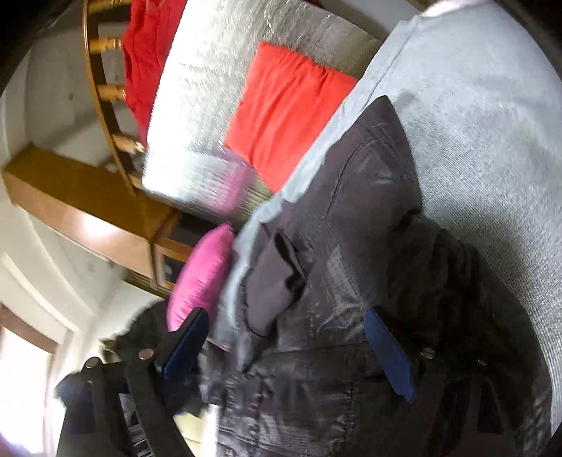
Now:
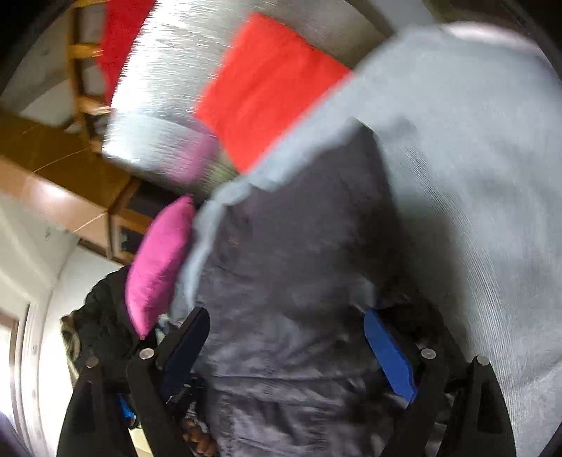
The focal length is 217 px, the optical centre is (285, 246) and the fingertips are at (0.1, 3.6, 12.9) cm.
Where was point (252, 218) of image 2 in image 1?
[284, 229]
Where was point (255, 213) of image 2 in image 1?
[288, 225]
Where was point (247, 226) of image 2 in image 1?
[280, 237]
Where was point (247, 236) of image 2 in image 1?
[280, 244]
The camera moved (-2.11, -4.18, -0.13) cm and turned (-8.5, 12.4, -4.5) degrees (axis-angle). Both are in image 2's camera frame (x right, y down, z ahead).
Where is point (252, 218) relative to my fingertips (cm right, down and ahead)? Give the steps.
In image 1: (284, 229)
Lens distortion: small
Corrected for the turn = (284, 229) rotated by (8.5, -12.4, 4.5) degrees = (238, 193)
Parallax in y = 193 − 218 = -25 px
Pixels from centre = 193 − 246 = -53 px
Depth = (focal length × move down − pixels from centre × move ahead) / parallax = (217 × (-4.18) − (-53) × (-0.13)) / (-25) = (-907.06 − 6.89) / (-25) = -913.95 / (-25) = 36.6 cm
Right of the camera ≈ -5.7 cm
Down from the camera ≈ -4.8 cm
Offset = (right, down, depth) − fingertips = (-5.7, -4.8, 36.6) − (0.1, 3.6, 12.9) = (-5.8, -8.4, 23.7) cm
Would the fingertips close on that exact spot? no
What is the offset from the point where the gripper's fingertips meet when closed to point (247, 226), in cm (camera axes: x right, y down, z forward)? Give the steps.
In image 1: (280, 237)
Lens distortion: small
Corrected for the turn = (280, 237) rotated by (8.5, -12.4, 4.5) degrees = (234, 201)
Parallax in y = 201 − 226 = -25 px
Pixels from centre = 201 − 246 = -45 px
Depth = (focal length × move down − pixels from centre × move ahead) / parallax = (217 × (-4.18) − (-45) × (-0.13)) / (-25) = (-907.06 − 5.85) / (-25) = -912.91 / (-25) = 36.5 cm
Right of the camera = (x − centre x) × depth / focal length = (247 − 285) × 36.5 / 217 = -6.4 cm
Down from the camera = (y − centre y) × depth / focal length = (226 − 246) × 36.5 / 217 = -3.4 cm
Offset = (right, down, depth) − fingertips = (-6.4, -3.4, 36.5) − (0.1, 3.6, 12.9) = (-6.5, -7.0, 23.6) cm
Would the fingertips close on that exact spot? no
